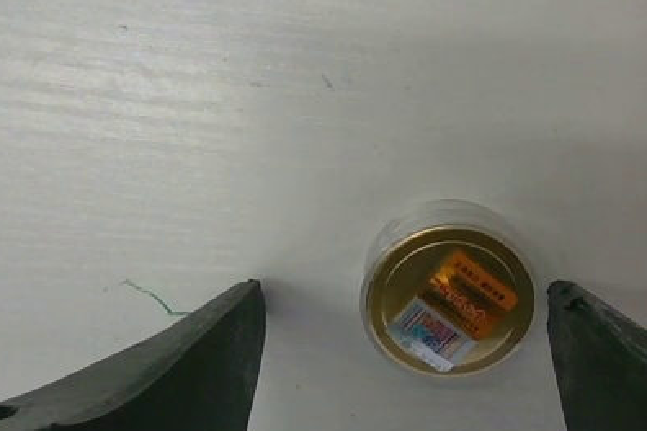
depth of the gold lid at (451, 297)
Answer: 13.6 centimetres
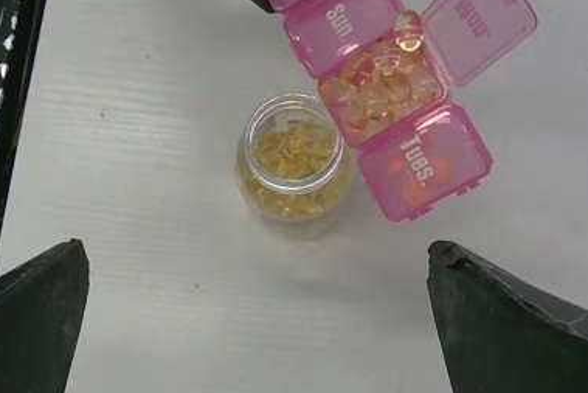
depth of the pink pill box at (385, 62)
Answer: 20.1 centimetres
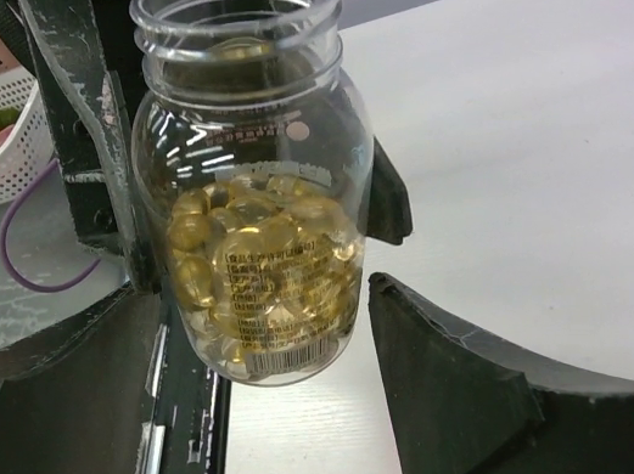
depth of the jar at (253, 145)
Answer: 8.1 centimetres
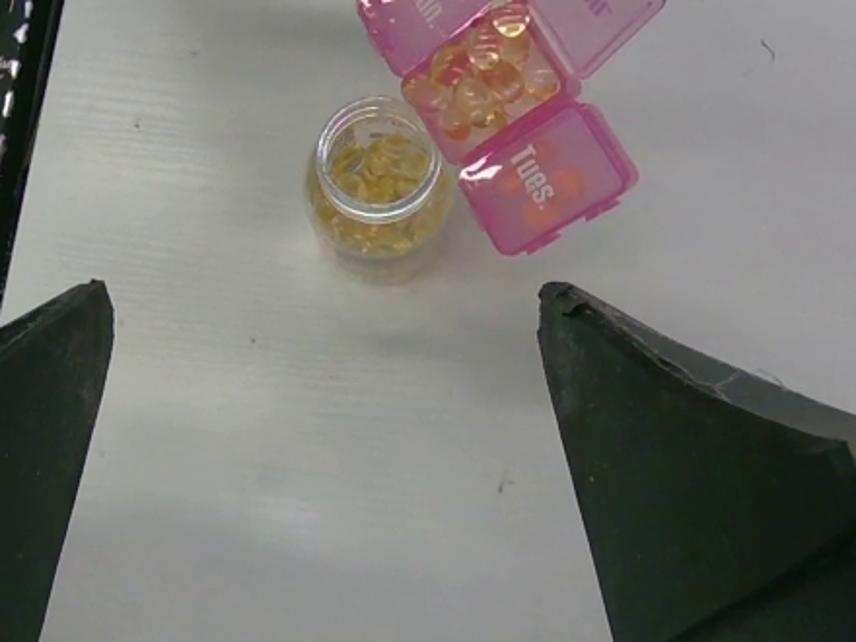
depth of the jar at (378, 176)
Answer: 23.0 centimetres
